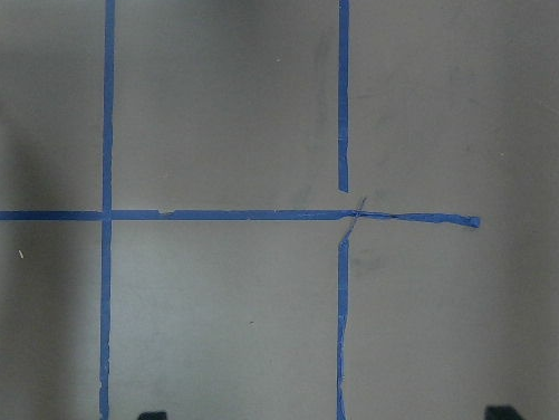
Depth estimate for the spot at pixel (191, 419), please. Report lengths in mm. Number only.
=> 525
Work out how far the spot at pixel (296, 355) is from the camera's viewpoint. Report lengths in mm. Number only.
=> 522
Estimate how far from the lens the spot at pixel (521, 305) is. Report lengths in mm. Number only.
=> 512
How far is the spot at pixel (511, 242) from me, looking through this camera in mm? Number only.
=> 515
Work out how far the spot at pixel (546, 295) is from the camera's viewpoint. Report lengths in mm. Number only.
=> 511
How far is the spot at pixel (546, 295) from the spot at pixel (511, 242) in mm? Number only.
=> 62
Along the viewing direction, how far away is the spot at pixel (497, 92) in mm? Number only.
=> 522
